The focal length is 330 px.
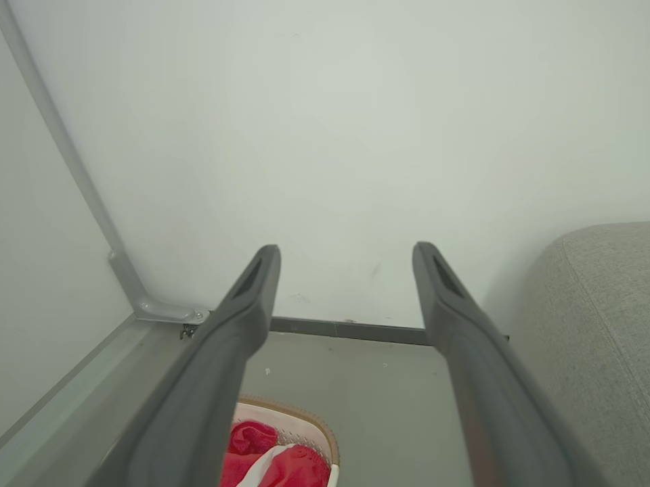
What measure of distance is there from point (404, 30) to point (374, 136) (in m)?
0.141

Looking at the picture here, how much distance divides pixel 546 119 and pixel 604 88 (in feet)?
0.223

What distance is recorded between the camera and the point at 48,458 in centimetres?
62.1

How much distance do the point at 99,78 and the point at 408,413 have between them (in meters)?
0.817

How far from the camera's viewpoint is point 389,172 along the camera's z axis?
0.532 meters

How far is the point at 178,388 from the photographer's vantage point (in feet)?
0.213

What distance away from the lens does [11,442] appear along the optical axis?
22.91 inches

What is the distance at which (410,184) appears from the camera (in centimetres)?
53.2

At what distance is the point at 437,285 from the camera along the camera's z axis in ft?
0.286

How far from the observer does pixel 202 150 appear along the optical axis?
0.607m

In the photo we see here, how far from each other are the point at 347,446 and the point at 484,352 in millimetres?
591

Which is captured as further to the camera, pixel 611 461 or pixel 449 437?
pixel 449 437

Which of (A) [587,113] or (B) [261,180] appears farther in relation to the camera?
(B) [261,180]

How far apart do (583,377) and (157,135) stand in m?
0.709

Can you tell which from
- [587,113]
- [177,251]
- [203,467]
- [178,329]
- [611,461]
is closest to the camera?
[203,467]

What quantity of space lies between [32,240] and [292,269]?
0.493 m

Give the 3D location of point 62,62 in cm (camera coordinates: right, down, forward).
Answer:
(-47.4, -32.8, 58.8)

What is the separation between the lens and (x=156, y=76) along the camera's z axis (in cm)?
55.4

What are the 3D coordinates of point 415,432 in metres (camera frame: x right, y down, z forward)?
(0.155, 0.323, 0.569)

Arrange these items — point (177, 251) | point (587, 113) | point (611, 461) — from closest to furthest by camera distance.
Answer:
point (611, 461), point (587, 113), point (177, 251)

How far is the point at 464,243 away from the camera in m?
0.561

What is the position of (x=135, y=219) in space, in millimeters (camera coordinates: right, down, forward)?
(-424, -54, 748)

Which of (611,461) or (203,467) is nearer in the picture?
(203,467)
